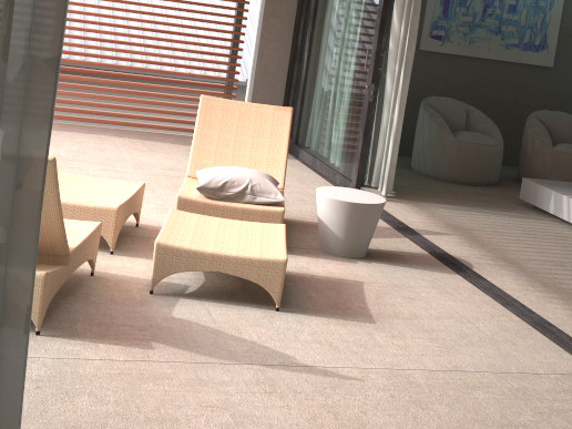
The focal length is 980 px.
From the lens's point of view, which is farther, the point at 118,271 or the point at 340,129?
the point at 340,129

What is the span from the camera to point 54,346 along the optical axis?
4.38 metres

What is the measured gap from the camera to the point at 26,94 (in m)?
1.87

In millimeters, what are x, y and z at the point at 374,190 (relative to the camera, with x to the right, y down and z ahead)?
(798, -225, 8931)

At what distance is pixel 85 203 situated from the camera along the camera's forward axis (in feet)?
19.0

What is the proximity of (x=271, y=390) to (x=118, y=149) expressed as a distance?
5.33 meters

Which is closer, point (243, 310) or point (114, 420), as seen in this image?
point (114, 420)

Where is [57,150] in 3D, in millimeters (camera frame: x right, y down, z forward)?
(-2036, -572, 8716)

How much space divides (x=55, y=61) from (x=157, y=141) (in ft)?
26.7

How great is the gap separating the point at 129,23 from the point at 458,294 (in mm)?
9087

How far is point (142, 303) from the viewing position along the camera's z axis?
5.10 meters

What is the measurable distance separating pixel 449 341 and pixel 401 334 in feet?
0.81

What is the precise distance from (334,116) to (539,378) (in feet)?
15.3

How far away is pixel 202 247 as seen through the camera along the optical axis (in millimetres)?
5209

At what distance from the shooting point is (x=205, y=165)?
22.9 feet

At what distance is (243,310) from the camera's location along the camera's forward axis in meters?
5.21

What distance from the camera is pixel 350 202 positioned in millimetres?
6369

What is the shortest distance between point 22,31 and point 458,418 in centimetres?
292

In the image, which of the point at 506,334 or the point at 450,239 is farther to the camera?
the point at 450,239

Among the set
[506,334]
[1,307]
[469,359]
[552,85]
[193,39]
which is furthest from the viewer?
[193,39]

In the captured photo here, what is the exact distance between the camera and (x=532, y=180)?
30.2ft

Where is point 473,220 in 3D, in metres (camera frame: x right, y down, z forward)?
(1.57, 0.04, 8.26)

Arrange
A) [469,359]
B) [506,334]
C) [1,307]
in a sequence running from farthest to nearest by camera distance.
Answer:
1. [506,334]
2. [469,359]
3. [1,307]
